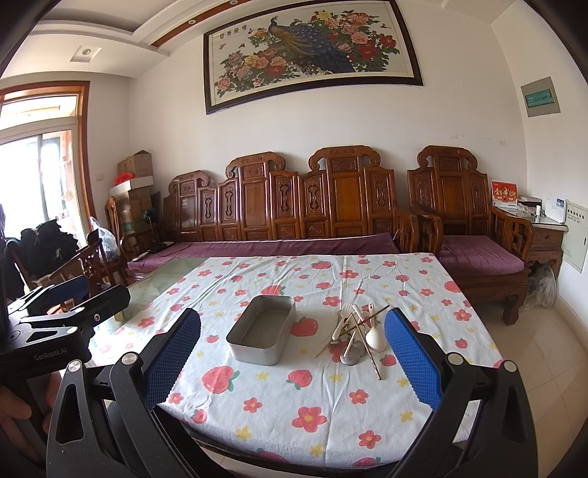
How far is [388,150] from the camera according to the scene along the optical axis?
143.7 cm

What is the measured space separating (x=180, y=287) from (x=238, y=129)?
4.657 feet

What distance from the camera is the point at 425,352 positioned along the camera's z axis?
0.232 feet

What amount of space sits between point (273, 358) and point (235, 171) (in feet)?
5.388

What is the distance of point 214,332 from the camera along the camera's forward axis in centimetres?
56.9

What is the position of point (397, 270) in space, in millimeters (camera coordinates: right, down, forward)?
(390, 84, 777)

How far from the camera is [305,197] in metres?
1.636

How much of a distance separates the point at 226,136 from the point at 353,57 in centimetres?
124.4

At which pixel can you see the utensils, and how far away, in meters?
(376, 339), 0.453 meters

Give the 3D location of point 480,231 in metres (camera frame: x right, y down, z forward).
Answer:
(1.395, -0.121, 1.254)

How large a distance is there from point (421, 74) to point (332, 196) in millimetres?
1268

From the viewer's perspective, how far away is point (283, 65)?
1.376m

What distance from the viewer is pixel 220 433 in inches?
11.31

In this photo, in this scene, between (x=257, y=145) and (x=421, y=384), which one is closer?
(x=421, y=384)

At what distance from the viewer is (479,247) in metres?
1.036

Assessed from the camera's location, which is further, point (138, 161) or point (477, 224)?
point (138, 161)

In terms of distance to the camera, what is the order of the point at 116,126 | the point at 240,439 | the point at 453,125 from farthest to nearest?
the point at 116,126
the point at 453,125
the point at 240,439

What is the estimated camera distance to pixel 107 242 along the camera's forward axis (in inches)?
61.87
